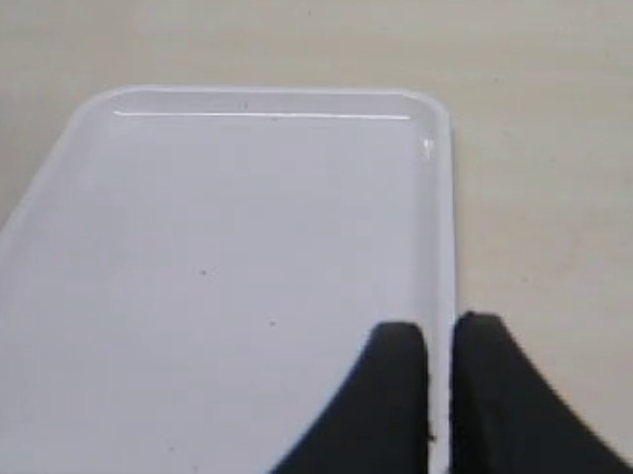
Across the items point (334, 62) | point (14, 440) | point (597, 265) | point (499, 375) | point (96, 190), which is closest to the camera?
point (499, 375)

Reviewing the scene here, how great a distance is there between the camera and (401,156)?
0.492m

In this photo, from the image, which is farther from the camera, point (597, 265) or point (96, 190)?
point (96, 190)

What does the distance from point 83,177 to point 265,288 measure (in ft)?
0.431

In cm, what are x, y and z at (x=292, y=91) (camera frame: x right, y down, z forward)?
(-1.4, -8.2, 52.8)

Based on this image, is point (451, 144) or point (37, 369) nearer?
point (37, 369)

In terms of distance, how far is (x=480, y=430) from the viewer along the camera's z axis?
3.48 inches

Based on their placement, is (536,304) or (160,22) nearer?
(536,304)

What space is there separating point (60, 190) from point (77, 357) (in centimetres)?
11.4

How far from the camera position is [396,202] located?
461 mm

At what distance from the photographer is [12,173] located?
50.4 cm

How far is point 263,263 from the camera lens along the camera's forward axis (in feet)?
1.411

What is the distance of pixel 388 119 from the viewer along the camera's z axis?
1.706ft

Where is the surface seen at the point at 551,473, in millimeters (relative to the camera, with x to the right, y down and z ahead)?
(19, 19, 78)

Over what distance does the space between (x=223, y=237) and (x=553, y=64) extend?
247 mm

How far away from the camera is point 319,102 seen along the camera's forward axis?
0.527 metres

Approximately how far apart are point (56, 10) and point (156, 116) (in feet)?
0.579

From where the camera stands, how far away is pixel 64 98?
56.3cm

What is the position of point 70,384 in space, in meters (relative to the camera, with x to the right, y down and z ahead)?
(-0.094, 0.056, 0.381)

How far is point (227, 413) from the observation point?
0.364 m

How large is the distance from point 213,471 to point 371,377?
258mm

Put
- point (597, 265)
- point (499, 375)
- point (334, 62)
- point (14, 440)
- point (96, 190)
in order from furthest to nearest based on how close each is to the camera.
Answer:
point (334, 62), point (96, 190), point (597, 265), point (14, 440), point (499, 375)

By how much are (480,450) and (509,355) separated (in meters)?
0.017
